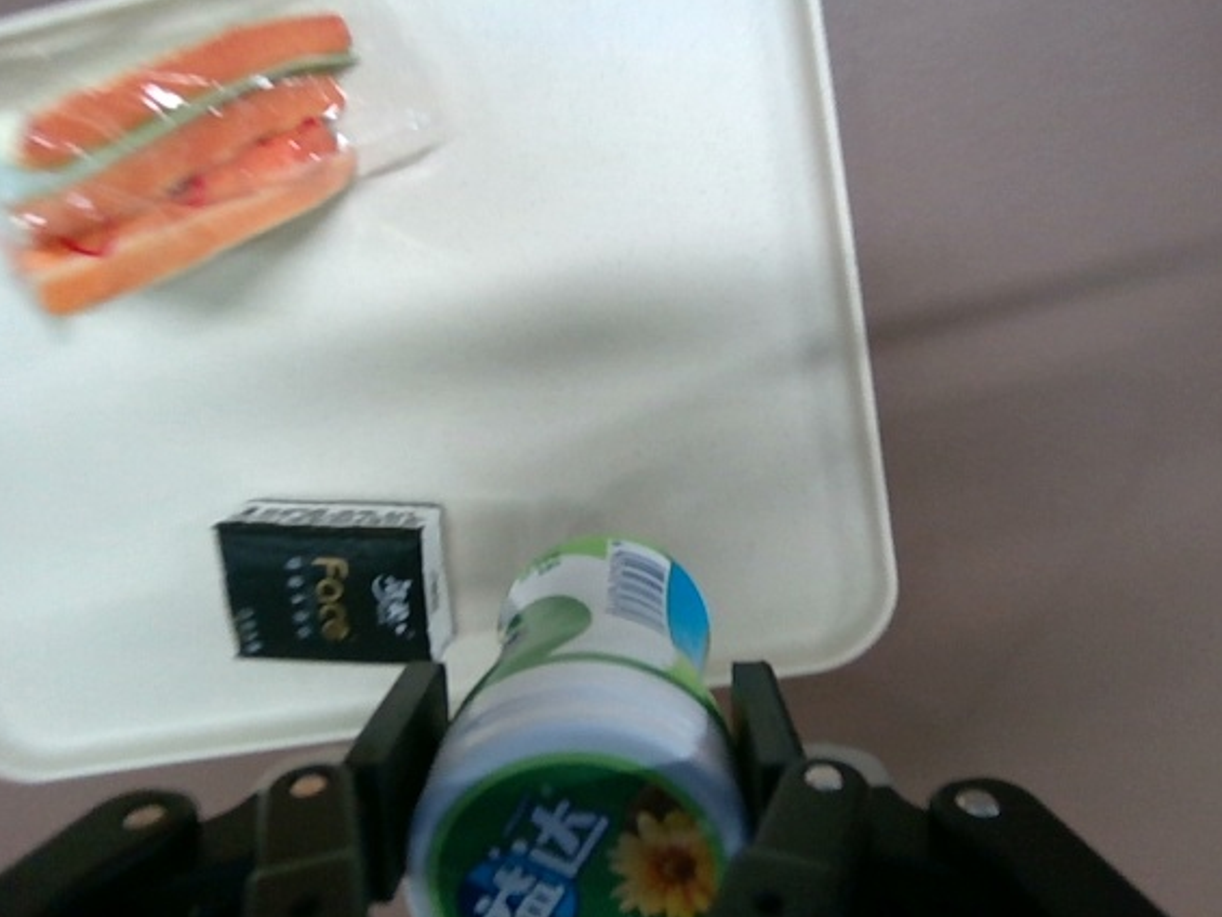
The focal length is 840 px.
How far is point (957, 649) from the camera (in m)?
0.311
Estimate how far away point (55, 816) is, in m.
0.349
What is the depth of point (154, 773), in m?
0.341
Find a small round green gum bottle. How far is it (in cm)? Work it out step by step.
Location: (578, 755)
Edges: (448, 733), (725, 733)
Size in the image = 725 − 448 = 277 px
Real size ≈ 4.3 cm
Depth = focal length × real size / size in the image = 840 × 4.3 / 277 = 13.0 cm
